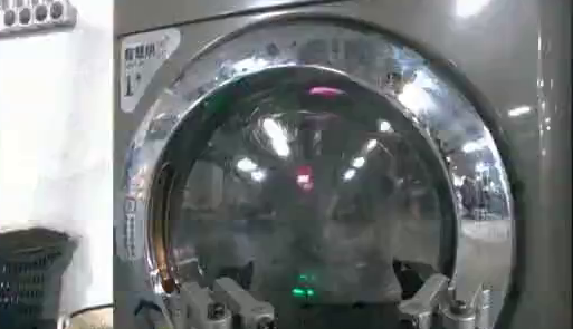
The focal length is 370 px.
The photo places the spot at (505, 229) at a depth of 39 centimeters.
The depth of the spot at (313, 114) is 52 centimeters.
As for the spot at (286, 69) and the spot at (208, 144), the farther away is the spot at (208, 144).
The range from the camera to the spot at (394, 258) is 47 centimeters.
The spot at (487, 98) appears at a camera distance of 42 centimeters.
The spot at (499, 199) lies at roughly 40 centimeters from the camera.
